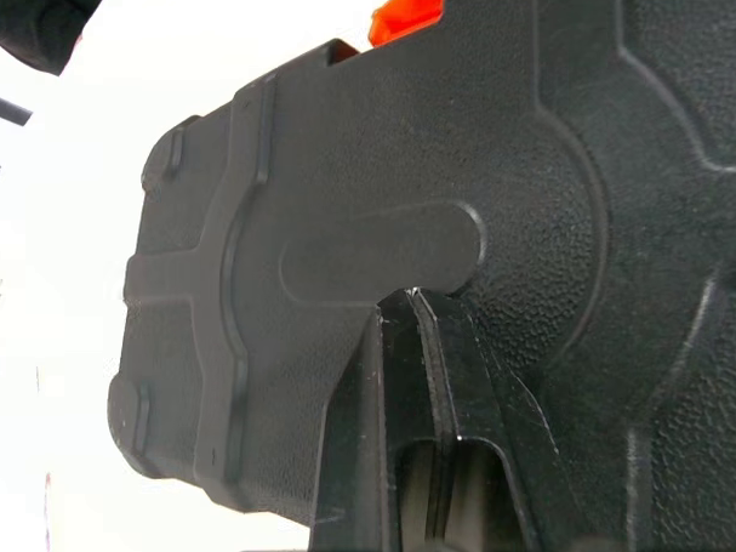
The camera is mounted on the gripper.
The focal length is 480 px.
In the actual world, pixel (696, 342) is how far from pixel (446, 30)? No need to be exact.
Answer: Roughly 4 in in a straight line.
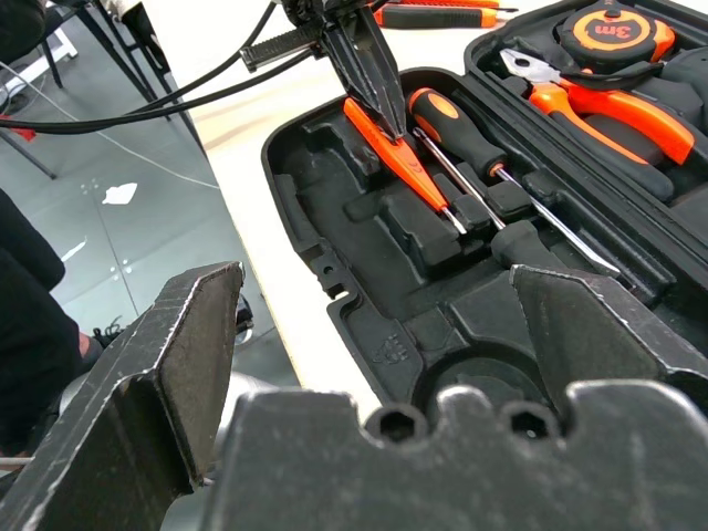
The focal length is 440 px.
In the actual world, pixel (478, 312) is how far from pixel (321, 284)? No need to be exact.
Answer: Roughly 3 in in a straight line.
